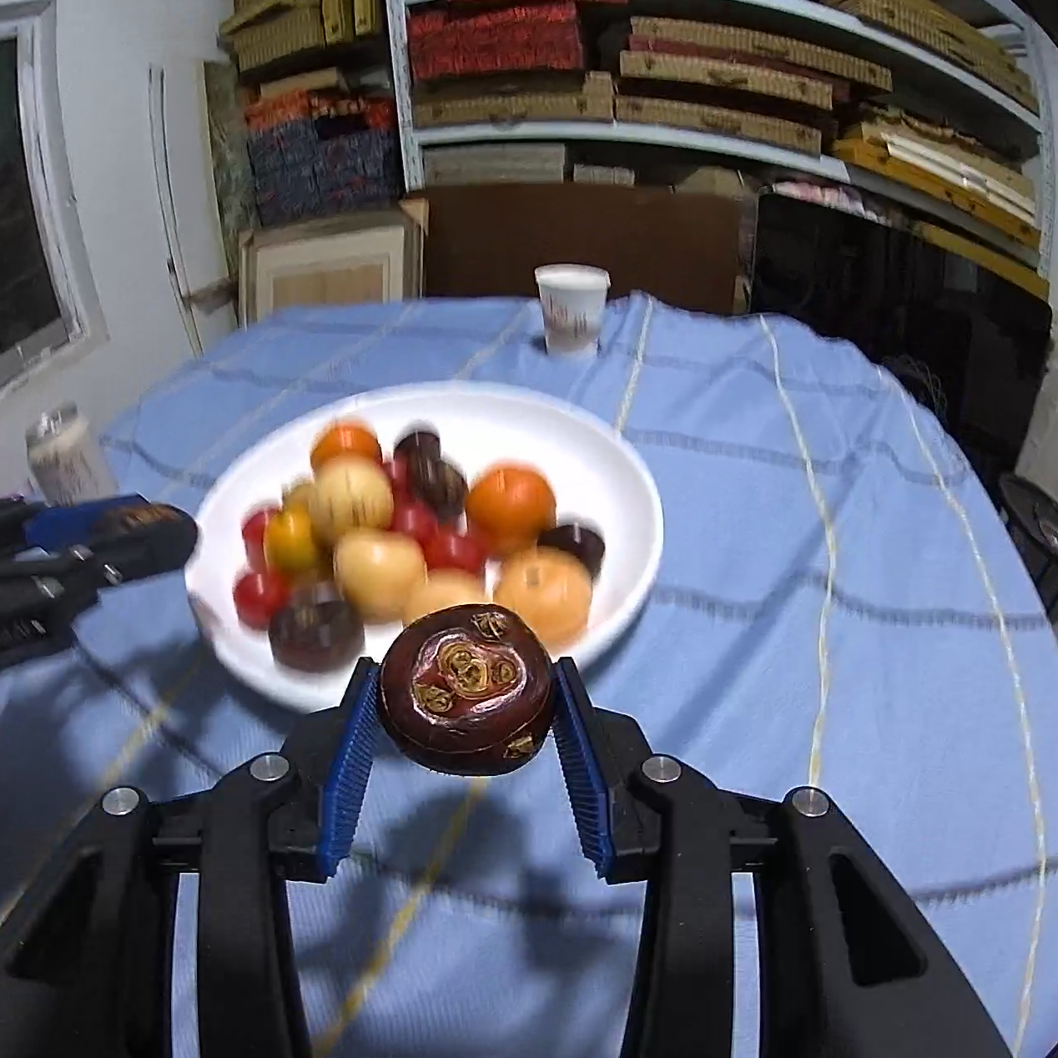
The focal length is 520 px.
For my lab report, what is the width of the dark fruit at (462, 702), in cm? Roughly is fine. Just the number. 4
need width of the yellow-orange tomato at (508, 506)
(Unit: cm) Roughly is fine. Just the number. 4
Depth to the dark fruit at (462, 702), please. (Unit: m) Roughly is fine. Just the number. 0.11
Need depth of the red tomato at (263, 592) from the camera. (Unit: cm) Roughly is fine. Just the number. 23
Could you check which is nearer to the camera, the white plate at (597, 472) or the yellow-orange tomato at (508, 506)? yellow-orange tomato
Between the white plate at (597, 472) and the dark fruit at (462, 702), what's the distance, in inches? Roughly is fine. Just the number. 9
